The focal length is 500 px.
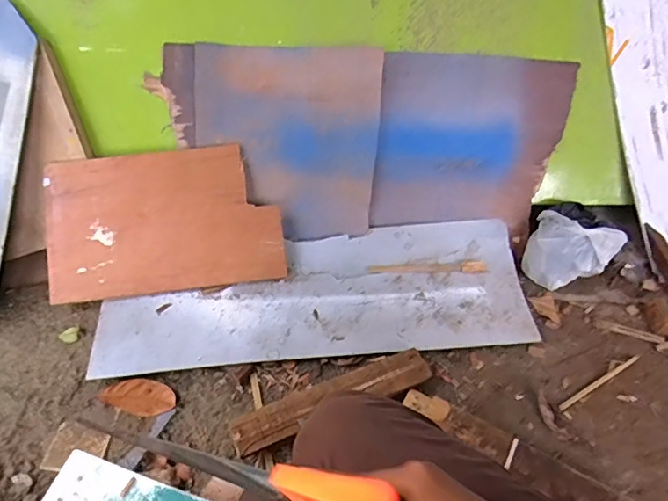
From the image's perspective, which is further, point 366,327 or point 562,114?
point 562,114

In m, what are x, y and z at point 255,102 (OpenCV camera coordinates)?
(-0.167, -0.314, 1.069)

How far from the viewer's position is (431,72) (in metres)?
1.056

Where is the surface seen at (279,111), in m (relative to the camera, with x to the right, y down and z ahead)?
(-0.116, -0.295, 1.069)

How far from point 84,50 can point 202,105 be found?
0.283 m

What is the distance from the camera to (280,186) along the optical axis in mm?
1109

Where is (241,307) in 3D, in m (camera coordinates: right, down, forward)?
(-0.190, 0.116, 1.031)

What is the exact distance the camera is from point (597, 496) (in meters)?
0.808

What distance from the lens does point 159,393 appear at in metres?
0.953

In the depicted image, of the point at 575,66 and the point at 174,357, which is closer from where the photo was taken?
the point at 174,357

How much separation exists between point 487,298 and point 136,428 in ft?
2.410

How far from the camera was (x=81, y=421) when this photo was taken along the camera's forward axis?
3.090 feet

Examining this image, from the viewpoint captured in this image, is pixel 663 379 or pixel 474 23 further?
pixel 474 23

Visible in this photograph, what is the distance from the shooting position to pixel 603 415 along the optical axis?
0.936 meters

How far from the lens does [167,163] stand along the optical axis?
3.532 feet

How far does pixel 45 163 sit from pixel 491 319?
1001 millimetres

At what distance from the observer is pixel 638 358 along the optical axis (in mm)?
1023

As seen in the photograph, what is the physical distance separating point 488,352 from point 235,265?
1.792 ft

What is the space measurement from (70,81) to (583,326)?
4.006 ft

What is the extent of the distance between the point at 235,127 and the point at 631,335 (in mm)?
947

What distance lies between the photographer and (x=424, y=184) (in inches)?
43.62
